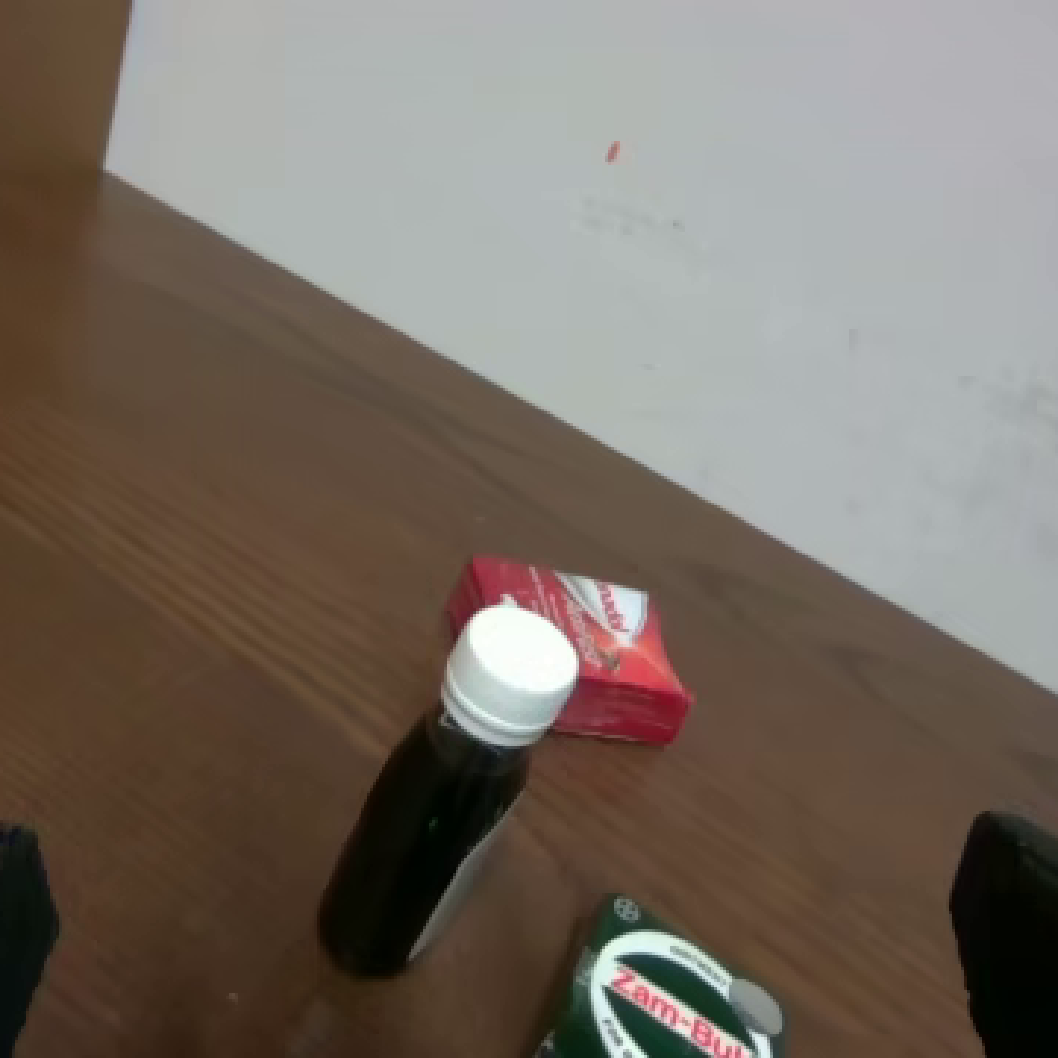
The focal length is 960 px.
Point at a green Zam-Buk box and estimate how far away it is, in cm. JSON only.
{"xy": [659, 1003], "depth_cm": 26.3}
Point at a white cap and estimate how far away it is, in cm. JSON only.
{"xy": [509, 680], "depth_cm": 21.6}
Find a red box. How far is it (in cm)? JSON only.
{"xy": [633, 700], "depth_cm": 37.6}
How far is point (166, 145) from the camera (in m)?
0.698
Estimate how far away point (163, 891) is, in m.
0.265
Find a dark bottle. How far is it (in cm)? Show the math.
Pixel: (451, 783)
Edge pixels: (386, 762), (500, 823)
Apparent span = √((500 - 386)² + (823 - 762)²) = 129 px
Real span ≈ 3.2 cm
Depth = focal length × real span / apparent span = 960 × 3.2 / 129 = 23.8 cm
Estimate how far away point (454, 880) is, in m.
0.250
